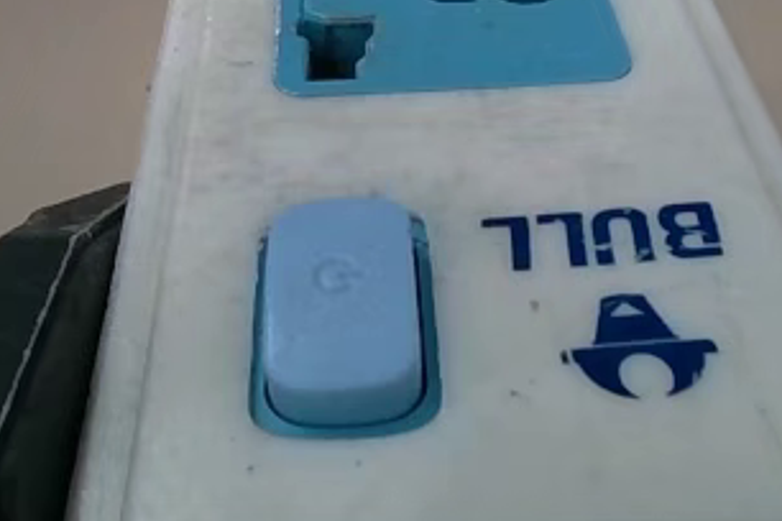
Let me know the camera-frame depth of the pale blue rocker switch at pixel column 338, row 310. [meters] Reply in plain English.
The pale blue rocker switch at pixel column 338, row 310 lies at roughly 0.066 m from the camera.
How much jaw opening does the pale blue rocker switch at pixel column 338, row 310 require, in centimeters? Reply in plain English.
The pale blue rocker switch at pixel column 338, row 310 is approximately 1.1 cm in width.
